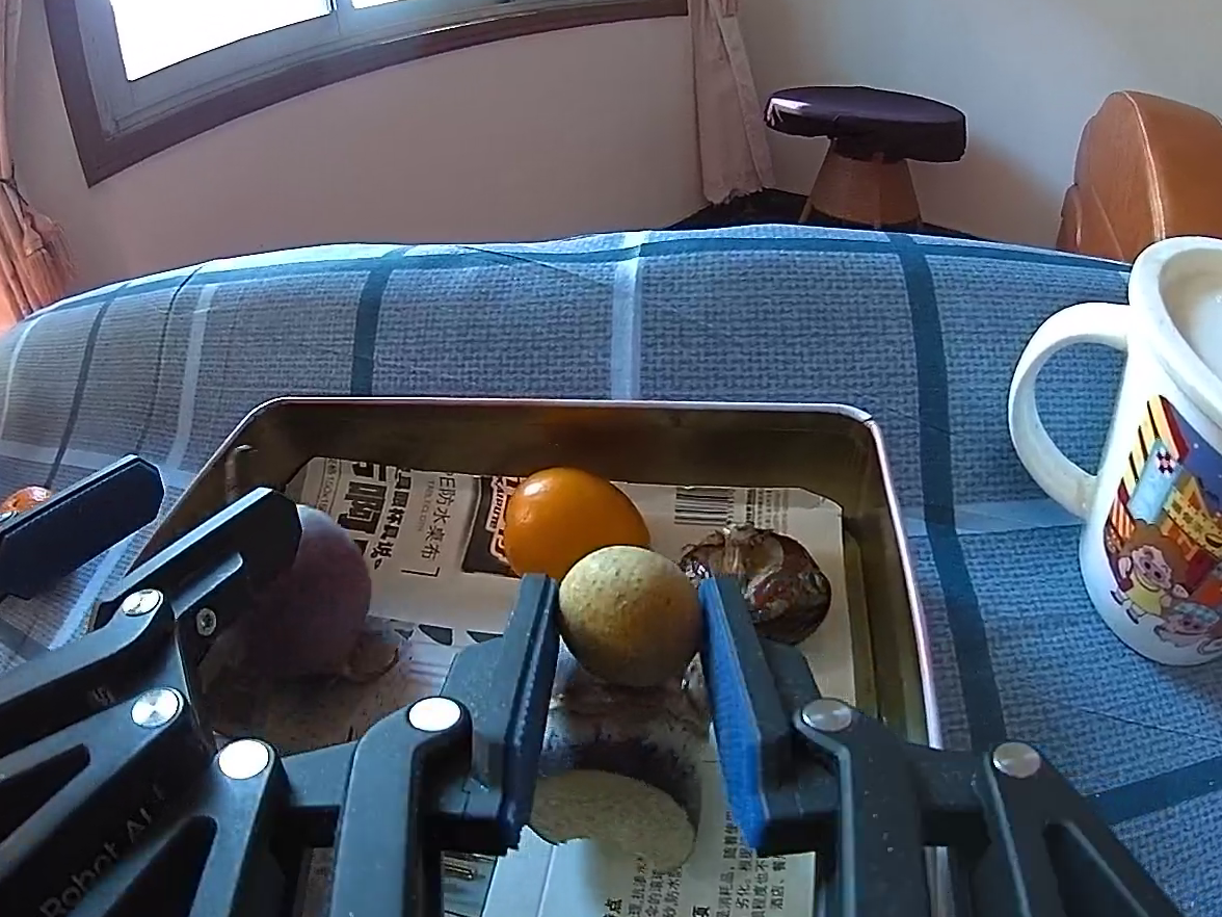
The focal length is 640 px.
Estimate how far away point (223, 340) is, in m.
0.25
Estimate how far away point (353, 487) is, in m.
0.21
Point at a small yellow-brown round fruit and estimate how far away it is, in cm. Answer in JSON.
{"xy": [629, 605], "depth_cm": 10.7}
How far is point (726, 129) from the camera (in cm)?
205.0
